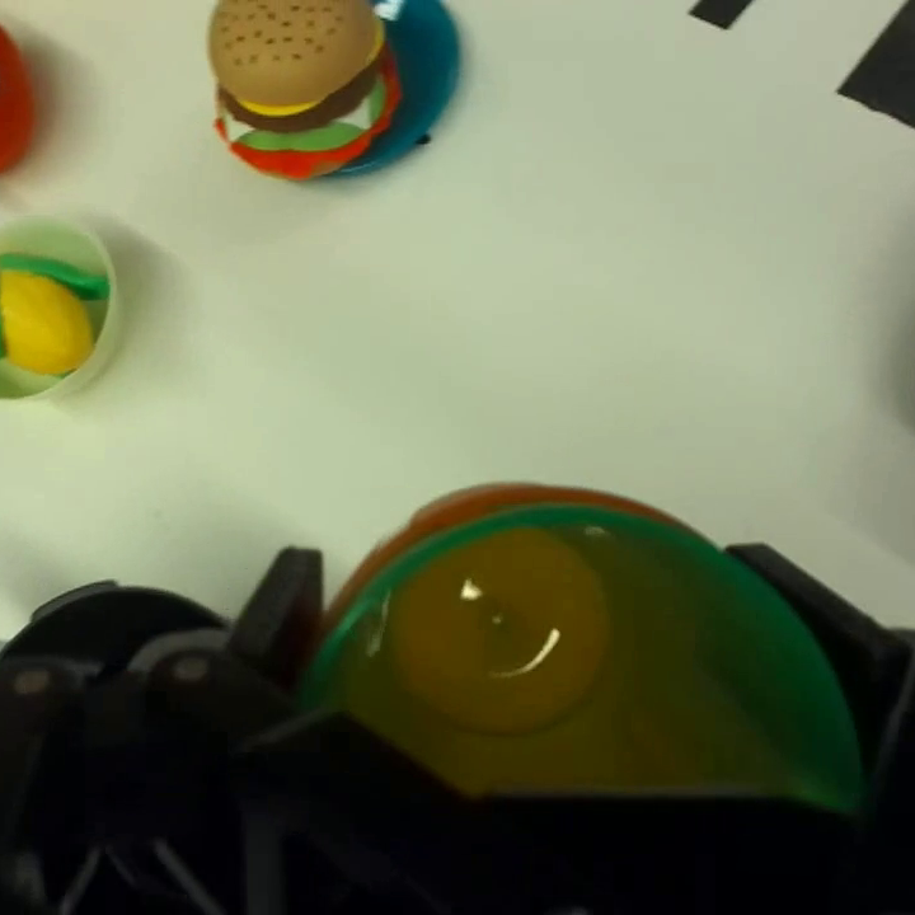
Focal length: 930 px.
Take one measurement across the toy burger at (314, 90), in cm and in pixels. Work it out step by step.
Real size ≈ 7.3 cm
Edges: (219, 90), (399, 90)
Size in the image = 399 - 219 = 180 px
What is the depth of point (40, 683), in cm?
11.0
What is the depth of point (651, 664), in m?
0.151
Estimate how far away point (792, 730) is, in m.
0.132
